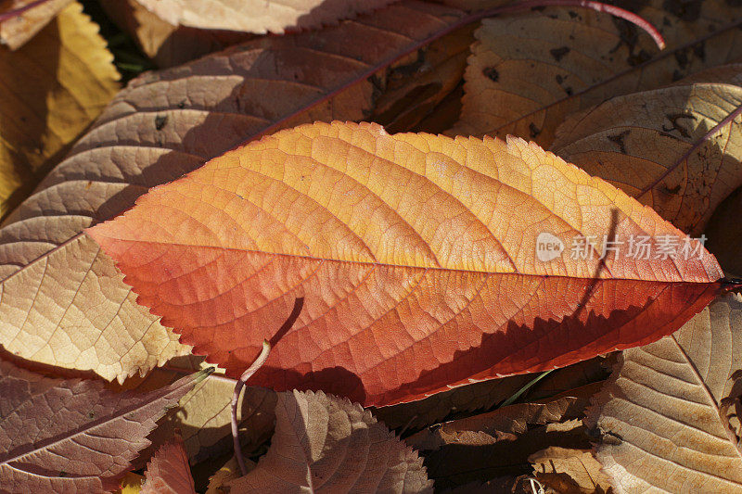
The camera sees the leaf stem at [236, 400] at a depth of 13cm.
